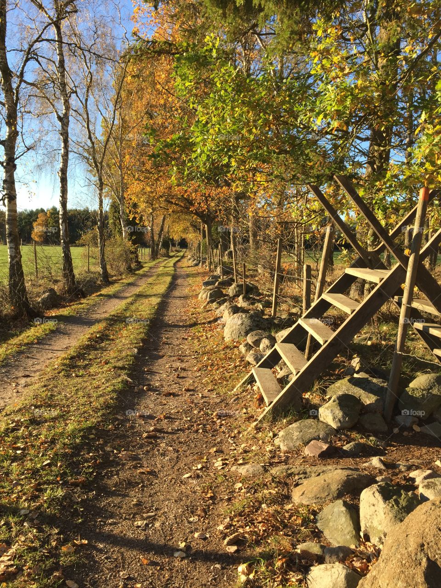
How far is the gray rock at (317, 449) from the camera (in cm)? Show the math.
Edge pixels: (304, 447), (335, 452)
Real span ~ 33.4 cm
Span in the image = sqrt((335 - 304)**2 + (452 - 447)**2) = 31 px
Focal length ~ 390 px
Distance from the camera = focal length * real span / span in the image = 390 * 33.4 / 31 = 420.2 cm
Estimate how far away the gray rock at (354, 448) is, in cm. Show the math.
Edge pixels: (341, 449), (365, 449)
Real span ~ 25.1 cm
Span in the image = 365 - 341 = 24 px
Distance from the camera = focal length * real span / span in the image = 390 * 25.1 / 24 = 407.9 cm
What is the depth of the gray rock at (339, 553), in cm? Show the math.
Edge pixels: (323, 555), (354, 552)
Real span ~ 21.4 cm
Span in the image = sqrt((354 - 323)**2 + (555 - 552)**2) = 31 px
Distance from the camera = focal length * real span / span in the image = 390 * 21.4 / 31 = 269.2 cm
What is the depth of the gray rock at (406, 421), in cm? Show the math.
Edge pixels: (394, 420), (418, 421)
Real span ~ 29.0 cm
Span in the image = sqrt((418 - 394)**2 + (421 - 420)**2) = 24 px
Distance from the camera = focal length * real span / span in the image = 390 * 29.0 / 24 = 471.2 cm
